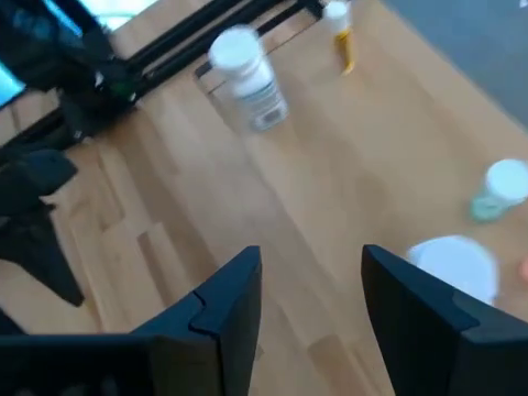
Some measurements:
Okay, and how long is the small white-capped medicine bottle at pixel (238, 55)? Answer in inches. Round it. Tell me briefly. Roughly 4 in at its longest.
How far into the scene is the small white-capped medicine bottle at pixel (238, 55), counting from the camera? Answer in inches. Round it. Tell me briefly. Estimated at 11 in.
